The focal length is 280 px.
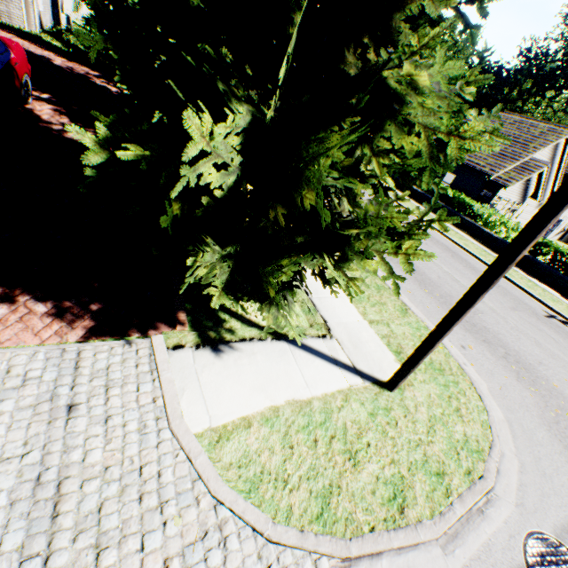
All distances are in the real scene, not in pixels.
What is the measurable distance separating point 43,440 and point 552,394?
1007 centimetres

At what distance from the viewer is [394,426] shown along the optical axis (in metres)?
4.61

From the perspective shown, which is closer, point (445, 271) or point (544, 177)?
point (445, 271)

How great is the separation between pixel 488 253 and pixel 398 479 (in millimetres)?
16238

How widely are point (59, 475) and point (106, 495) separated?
1.71 feet

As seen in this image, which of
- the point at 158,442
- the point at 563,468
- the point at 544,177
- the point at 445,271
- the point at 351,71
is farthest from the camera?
the point at 544,177

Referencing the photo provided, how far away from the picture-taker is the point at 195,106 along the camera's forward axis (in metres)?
3.15

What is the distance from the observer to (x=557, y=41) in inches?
2557

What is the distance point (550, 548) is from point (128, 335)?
22.3 feet

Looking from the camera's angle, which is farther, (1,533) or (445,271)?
(445,271)

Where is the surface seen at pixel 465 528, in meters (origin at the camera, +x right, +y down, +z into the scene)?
(2.44, 3.29, 3.82)

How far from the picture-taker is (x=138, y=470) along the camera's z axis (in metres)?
3.10

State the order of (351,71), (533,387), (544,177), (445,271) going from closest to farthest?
(351,71) < (533,387) < (445,271) < (544,177)

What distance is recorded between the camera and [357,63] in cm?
343

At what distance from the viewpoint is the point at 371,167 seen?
14.3 feet

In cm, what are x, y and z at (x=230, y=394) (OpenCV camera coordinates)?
(-78, 160, 412)

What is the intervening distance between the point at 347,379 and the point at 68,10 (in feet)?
208

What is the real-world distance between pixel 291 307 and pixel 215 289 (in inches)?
62.9

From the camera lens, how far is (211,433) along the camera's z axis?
142 inches

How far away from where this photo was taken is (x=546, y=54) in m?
62.6

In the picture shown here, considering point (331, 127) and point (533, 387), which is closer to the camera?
point (331, 127)

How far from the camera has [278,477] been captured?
346 centimetres

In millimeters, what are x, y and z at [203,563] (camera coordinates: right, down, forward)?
(-769, 2672, 2719)
